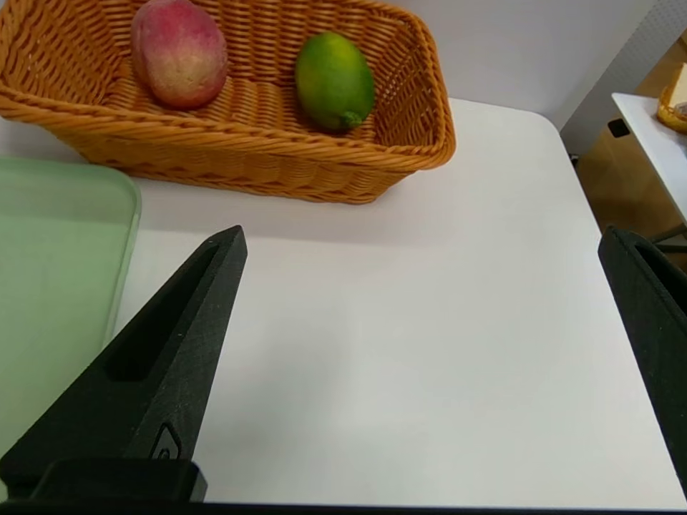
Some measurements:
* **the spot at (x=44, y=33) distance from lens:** 33.1 centimetres
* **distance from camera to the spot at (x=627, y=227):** 162.9 centimetres
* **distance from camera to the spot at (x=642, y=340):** 10.0 centimetres
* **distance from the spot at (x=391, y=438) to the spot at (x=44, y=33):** 35.3 centimetres
